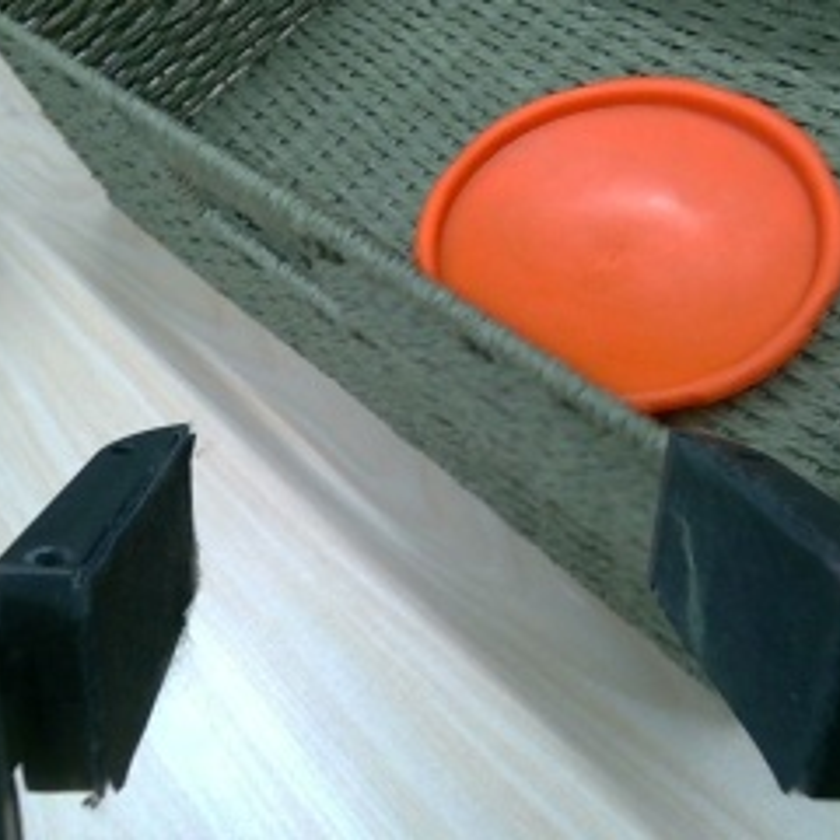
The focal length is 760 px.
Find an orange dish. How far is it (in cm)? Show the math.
Pixel: (638, 225)
Edge pixels: (494, 125), (814, 332)
Apparent span = √((814 - 494)² + (332 - 125)²) = 381 px
Actual span ≈ 14.7 cm
Depth = focal length × actual span / apparent span = 760 × 14.7 / 381 = 29.3 cm
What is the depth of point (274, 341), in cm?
33.5
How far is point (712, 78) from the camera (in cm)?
32.4
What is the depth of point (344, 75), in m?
0.396
